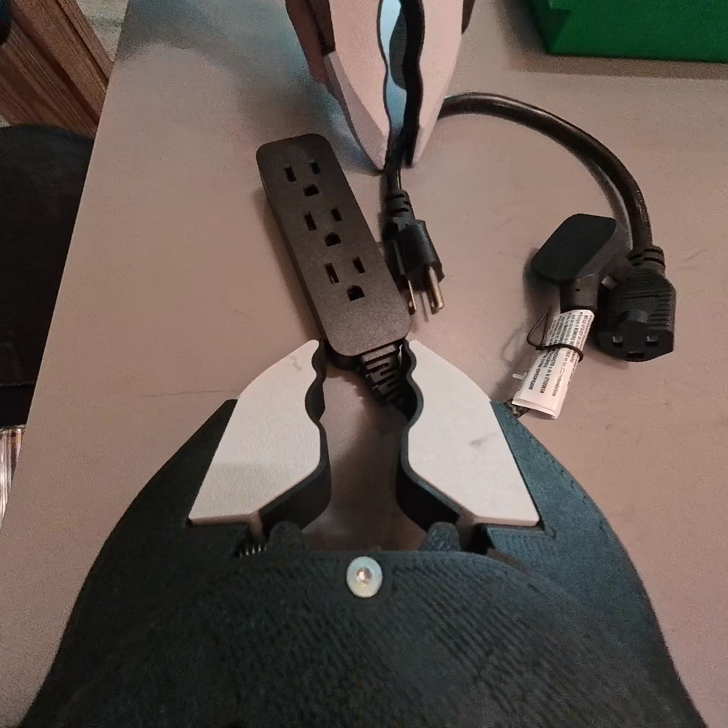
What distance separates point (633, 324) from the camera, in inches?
Point (633, 324) sits about 5.6in away.
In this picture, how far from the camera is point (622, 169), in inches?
Close to 7.4in.
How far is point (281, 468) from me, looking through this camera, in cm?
That's 7.2cm.
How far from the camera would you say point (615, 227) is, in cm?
It's about 13.8cm away.
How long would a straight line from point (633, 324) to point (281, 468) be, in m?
It's about 0.165m.
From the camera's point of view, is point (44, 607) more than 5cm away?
yes
